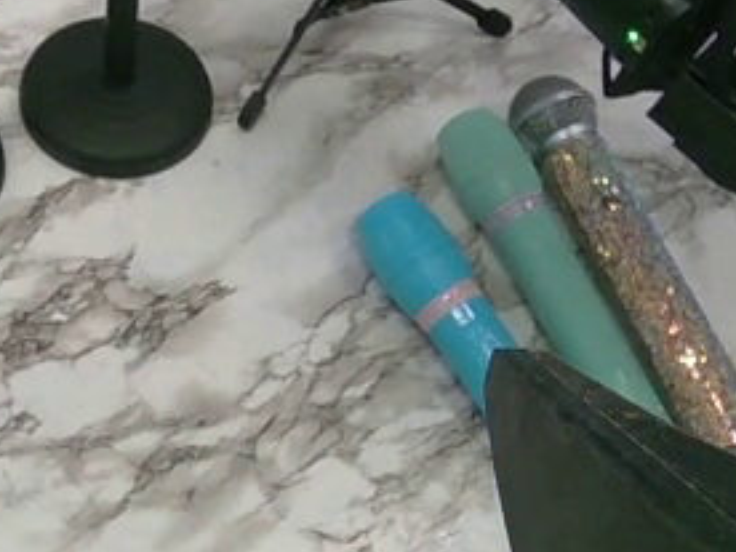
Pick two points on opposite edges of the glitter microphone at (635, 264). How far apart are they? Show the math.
True size ≈ 3.6 cm
Endpoints: (604, 282), (665, 248)
Size in the image = √((665 - 604)² + (282 - 248)²) = 70 px
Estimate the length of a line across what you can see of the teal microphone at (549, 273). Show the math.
True size ≈ 3.4 cm
Endpoints: (521, 290), (579, 257)
Size in the image = √((579 - 521)² + (290 - 257)²) = 67 px
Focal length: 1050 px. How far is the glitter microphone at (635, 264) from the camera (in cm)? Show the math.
Depth = focal length × true size / size in the image = 1050 × 3.6 / 70 = 54.0 cm
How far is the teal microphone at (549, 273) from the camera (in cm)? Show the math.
Depth = focal length × true size / size in the image = 1050 × 3.4 / 67 = 53.3 cm
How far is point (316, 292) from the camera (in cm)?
55.5
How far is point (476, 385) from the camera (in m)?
0.516
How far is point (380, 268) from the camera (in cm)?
54.0
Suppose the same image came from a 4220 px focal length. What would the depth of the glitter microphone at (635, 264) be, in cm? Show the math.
Depth = focal length × true size / size in the image = 4220 × 3.6 / 70 = 217.0 cm
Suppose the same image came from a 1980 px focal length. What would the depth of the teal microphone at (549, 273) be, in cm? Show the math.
Depth = focal length × true size / size in the image = 1980 × 3.4 / 67 = 100.5 cm
